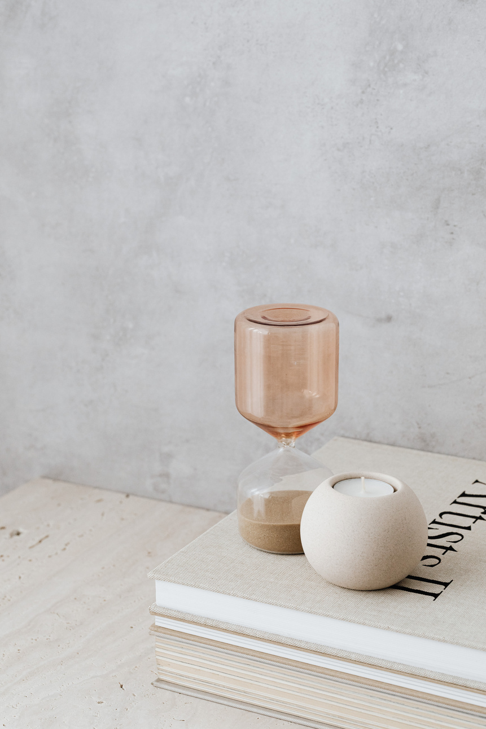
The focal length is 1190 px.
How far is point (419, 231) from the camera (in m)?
0.907
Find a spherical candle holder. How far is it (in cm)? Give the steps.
Position in the image: (363, 530)
Edges: (301, 524), (426, 537)
Size in the image = √((426 - 301)² + (537 - 524)²) = 126 px
Physical size ≈ 7.7 cm
Depth = focal length · physical size / size in the image = 1190 · 7.7 / 126 = 72.7 cm
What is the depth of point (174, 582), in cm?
74.8
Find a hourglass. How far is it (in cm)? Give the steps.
Position in the image: (283, 413)
Edges: (272, 551), (292, 304)
Size in the image = √((292 - 272)² + (551 - 304)²) = 248 px
Physical size ≈ 16.2 cm
Depth = focal length · physical size / size in the image = 1190 · 16.2 / 248 = 77.7 cm
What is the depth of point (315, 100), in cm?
91.5
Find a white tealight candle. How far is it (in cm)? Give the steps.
Position in the image: (363, 487)
Edges: (334, 486), (394, 489)
Size in the image = √((394 - 334)² + (489 - 486)²) = 60 px
Physical size ≈ 3.7 cm
Depth = focal length · physical size / size in the image = 1190 · 3.7 / 60 = 73.4 cm
